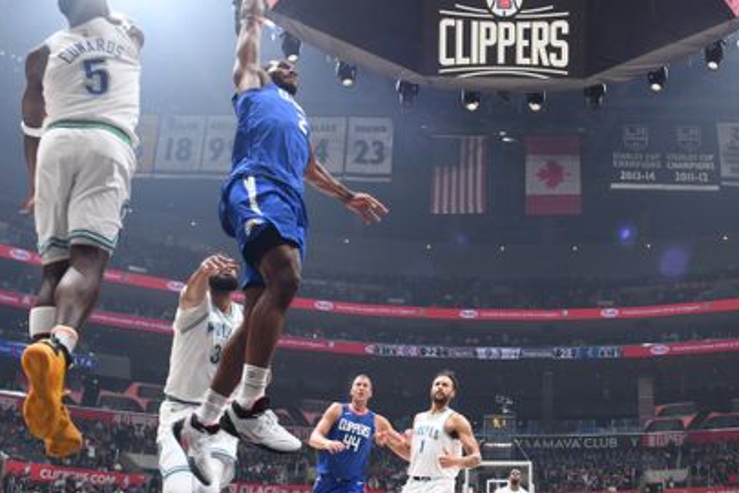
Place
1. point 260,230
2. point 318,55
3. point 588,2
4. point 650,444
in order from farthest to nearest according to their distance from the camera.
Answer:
point 650,444, point 318,55, point 588,2, point 260,230

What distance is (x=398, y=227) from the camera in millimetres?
43045

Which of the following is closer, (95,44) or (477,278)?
(95,44)

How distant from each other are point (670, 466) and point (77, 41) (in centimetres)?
3504

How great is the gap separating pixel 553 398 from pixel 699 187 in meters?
16.3

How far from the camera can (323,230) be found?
4289cm

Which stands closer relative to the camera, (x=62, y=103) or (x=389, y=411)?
(x=62, y=103)

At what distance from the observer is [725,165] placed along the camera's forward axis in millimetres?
28145

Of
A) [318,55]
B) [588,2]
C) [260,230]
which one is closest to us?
[260,230]

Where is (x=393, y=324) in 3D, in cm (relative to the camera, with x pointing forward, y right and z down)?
(4197, 116, 346)

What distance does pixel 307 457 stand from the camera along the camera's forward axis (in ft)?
124

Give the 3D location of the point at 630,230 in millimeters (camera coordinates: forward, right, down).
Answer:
(41130, 12075, -668)

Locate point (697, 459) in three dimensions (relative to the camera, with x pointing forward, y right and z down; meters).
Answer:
(34.94, 12.80, 8.33)

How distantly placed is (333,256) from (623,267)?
45.2 feet

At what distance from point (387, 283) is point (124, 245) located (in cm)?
1129

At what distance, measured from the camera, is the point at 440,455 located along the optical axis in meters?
9.02

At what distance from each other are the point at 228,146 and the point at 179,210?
12.2 metres

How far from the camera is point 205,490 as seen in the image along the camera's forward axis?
6.72 metres

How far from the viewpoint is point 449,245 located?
144 feet

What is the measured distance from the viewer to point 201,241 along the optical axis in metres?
44.2

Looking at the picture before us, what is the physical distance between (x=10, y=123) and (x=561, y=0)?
33.1 meters

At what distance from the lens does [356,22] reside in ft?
33.1

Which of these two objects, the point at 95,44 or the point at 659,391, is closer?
the point at 95,44
